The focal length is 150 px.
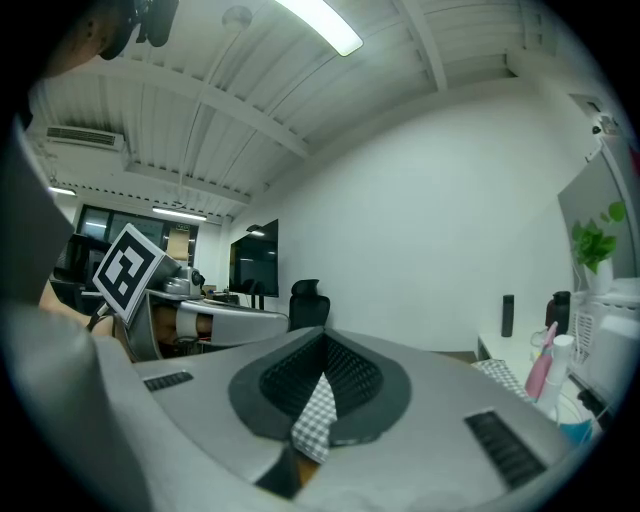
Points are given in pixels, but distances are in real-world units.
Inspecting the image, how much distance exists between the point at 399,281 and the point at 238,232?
3245 mm

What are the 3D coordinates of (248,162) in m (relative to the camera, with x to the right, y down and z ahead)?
(-1.104, -1.395, 1.943)

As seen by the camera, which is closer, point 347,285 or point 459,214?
point 459,214

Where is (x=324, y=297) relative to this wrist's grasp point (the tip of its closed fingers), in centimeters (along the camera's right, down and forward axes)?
(3.2, 29.9, 109.9)

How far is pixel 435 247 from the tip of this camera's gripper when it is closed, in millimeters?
1011

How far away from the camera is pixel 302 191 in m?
1.743

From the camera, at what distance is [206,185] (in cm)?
220.9

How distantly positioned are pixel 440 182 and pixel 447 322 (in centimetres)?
90.0

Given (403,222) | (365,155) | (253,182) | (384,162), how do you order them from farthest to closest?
(253,182), (365,155), (384,162), (403,222)

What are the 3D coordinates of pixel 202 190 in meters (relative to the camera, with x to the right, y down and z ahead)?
(-2.135, -1.152, 2.172)

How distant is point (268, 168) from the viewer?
6.958 feet

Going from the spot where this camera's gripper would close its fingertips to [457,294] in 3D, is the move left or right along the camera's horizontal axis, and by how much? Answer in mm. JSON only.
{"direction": "right", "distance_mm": 805}

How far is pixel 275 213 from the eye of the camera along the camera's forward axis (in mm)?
2089

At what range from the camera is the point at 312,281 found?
1287mm

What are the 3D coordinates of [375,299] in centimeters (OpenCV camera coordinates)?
(39.2, 32.6, 103.4)

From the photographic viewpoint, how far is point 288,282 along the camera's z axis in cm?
170.2

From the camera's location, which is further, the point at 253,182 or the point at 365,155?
the point at 253,182

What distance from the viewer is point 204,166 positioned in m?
1.839

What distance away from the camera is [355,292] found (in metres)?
1.146

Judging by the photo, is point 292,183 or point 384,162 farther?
point 292,183

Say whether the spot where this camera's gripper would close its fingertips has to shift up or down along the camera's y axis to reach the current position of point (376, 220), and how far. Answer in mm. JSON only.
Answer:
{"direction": "up", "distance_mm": 314}

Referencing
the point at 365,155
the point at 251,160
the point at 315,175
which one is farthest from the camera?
the point at 251,160

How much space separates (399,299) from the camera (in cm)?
92.2

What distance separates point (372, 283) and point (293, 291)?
2.411 feet

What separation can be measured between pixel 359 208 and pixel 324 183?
1.836 feet

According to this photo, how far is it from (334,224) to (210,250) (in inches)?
148.22

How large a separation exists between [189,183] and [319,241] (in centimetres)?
258.9
